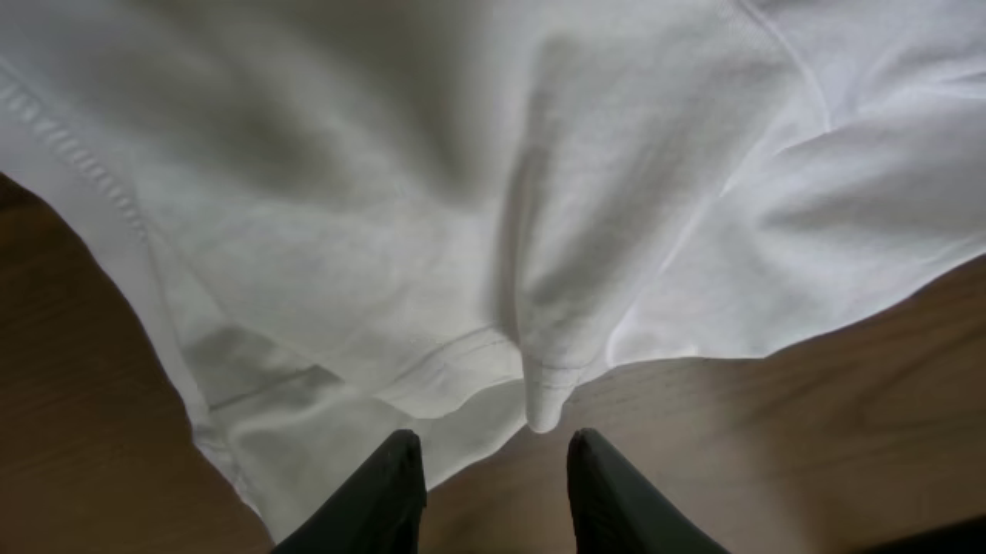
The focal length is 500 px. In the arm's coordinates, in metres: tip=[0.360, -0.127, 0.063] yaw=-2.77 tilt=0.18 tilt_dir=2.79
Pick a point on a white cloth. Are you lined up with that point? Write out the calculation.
White cloth: pixel (425, 206)
Where the gripper would land: (461, 254)
Offset right in the picture ~ -0.011 m
Offset up in the picture ~ 0.017 m
Picture right, in the arm's axes = (cos(yaw), sin(yaw)) = (cos(-2.77), sin(-2.77)) = (-0.932, -0.363)
Picture up, in the arm's axes = (-sin(yaw), cos(yaw)) = (0.363, -0.932)
Move = offset right * picture right + offset up * picture up = -0.011 * (-0.932, -0.363) + 0.017 * (0.363, -0.932) = (0.016, -0.012) m
Target = tip + move = (0.360, -0.127) + (0.016, -0.012) = (0.376, -0.139) m
Distance to move = sqrt(0.016**2 + (-0.012)**2) = 0.02000 m
Lined up (within 0.02 m)? 0.02000 >= 0.02, so no
